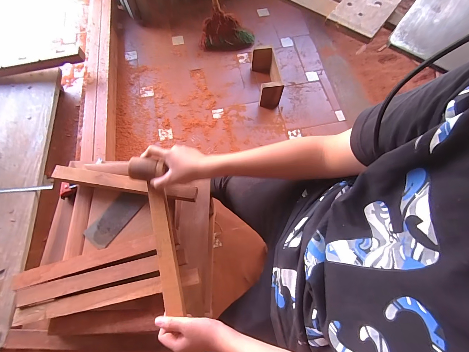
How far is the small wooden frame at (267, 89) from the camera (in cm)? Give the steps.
Edge pixels: (260, 47), (273, 109)
Actual size ≈ 34.8 cm
Apparent size = √((273 − 260)² + (109 − 47)²) = 63 px
Focal length ≈ 240 px
Distance from the camera = focal length × actual size ÷ apparent size = 240 × 34.8 ÷ 63 = 132.6 cm
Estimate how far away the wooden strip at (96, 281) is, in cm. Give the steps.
Edge pixels: (15, 299), (157, 262)
Actual size ≈ 30.1 cm
Apparent size = √((157 − 15)² + (299 − 262)²) = 147 px
Distance from the camera = focal length × actual size ÷ apparent size = 240 × 30.1 ÷ 147 = 49.1 cm
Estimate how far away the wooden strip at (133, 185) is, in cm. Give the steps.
Edge pixels: (53, 170), (197, 194)
Actual size ≈ 34.4 cm
Apparent size = √((197 − 53)² + (194 − 170)²) = 146 px
Distance from the camera = focal length × actual size ÷ apparent size = 240 × 34.4 ÷ 146 = 56.5 cm
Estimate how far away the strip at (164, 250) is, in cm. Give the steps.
Edge pixels: (158, 190), (176, 316)
Actual size ≈ 25.5 cm
Apparent size = √((176 − 158)² + (316 − 190)²) = 127 px
Distance from the camera = focal length × actual size ÷ apparent size = 240 × 25.5 ÷ 127 = 48.2 cm
